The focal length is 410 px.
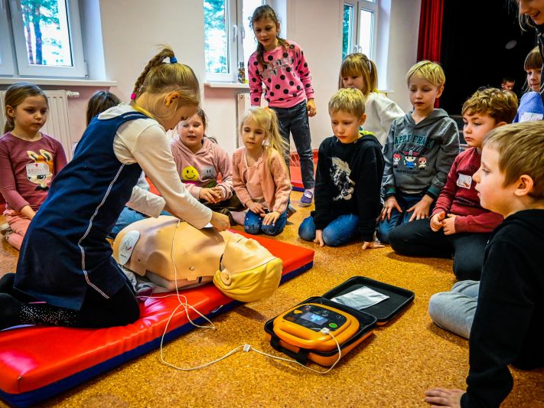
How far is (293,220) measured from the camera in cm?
298

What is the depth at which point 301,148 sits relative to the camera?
3440 mm

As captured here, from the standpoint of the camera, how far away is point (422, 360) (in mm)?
1320

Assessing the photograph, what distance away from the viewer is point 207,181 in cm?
288

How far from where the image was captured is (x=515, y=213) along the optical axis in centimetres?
104

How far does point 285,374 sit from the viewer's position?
125 cm

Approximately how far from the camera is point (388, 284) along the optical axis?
1778 mm

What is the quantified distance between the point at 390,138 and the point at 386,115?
42 centimetres

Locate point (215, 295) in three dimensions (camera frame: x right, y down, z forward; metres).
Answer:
(-0.21, 0.35, 1.57)

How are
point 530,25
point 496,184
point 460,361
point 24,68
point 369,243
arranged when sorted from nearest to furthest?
point 496,184
point 460,361
point 530,25
point 369,243
point 24,68

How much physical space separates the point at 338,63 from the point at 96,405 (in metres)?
5.48

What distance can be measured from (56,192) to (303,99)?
2.46 m

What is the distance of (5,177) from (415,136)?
7.95 feet

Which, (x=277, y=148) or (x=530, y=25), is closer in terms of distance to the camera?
(x=530, y=25)

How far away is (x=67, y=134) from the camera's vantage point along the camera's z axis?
336cm

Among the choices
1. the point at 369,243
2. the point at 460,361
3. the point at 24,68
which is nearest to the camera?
the point at 460,361

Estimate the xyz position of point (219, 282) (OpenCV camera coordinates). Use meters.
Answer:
(-0.20, 0.30, 1.56)

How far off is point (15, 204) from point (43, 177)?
0.78 feet

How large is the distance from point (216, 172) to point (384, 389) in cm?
203

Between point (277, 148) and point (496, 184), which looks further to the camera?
point (277, 148)

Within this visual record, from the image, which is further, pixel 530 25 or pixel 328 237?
pixel 328 237

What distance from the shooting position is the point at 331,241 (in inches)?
93.7

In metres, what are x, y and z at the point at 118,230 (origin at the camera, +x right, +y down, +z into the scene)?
(-0.90, 0.15, 2.42)
